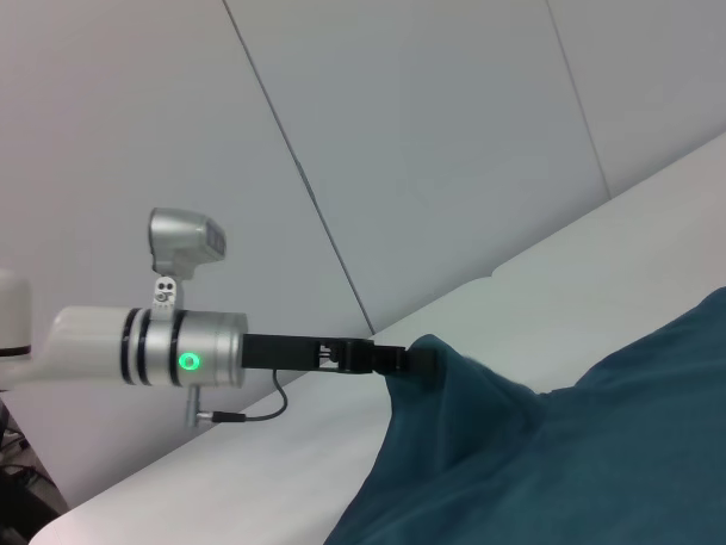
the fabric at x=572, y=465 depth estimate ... 0.460 metres
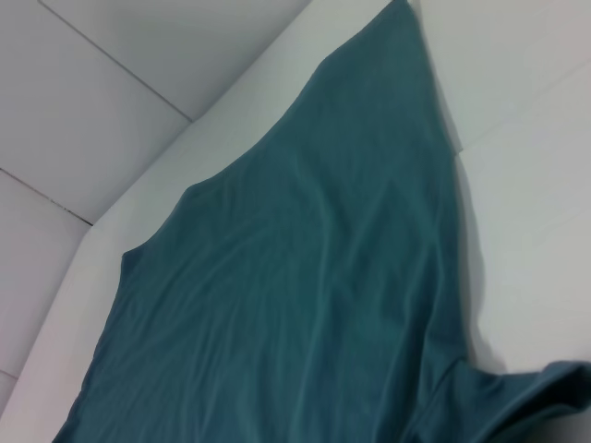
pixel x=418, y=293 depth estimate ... 0.316 metres
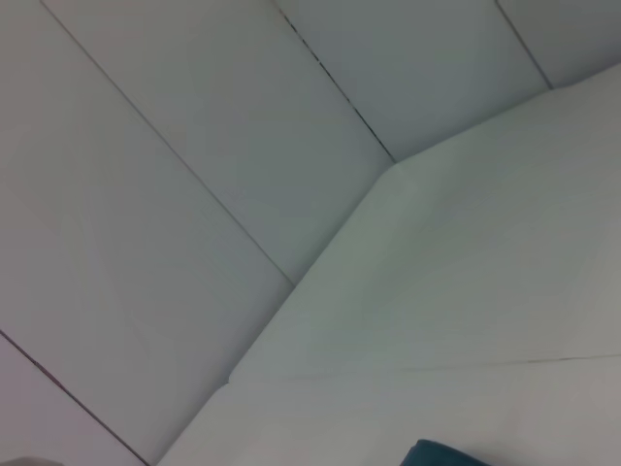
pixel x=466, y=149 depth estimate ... 1.007 metres
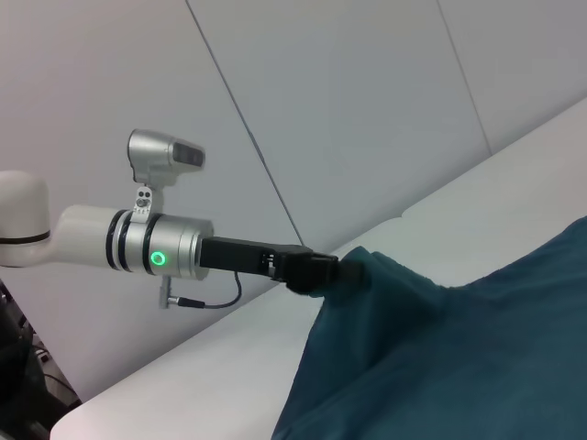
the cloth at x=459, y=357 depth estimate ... 0.477 metres
